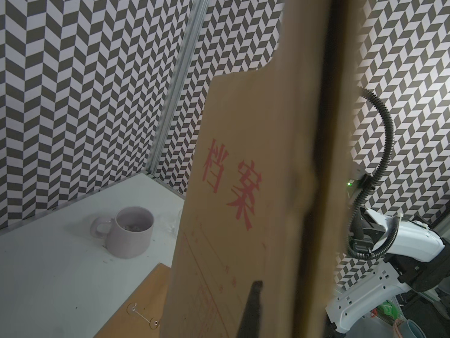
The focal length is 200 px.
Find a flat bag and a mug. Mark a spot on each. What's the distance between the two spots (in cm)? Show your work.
Flat bag: pixel (150, 289), depth ~ 49.2 cm
Mug: pixel (132, 233), depth ~ 49.4 cm
Gap across the image ~ 13.4 cm
Depth gap = 49.4 - 49.2 = 0.2 cm
Straight-line distance = sqrt(gap across the image**2 + depth gap**2) = sqrt(13.4**2 + 0.2**2) = 13.4 cm
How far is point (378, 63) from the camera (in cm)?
58.8
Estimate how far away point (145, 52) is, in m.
0.551
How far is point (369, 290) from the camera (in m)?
0.441
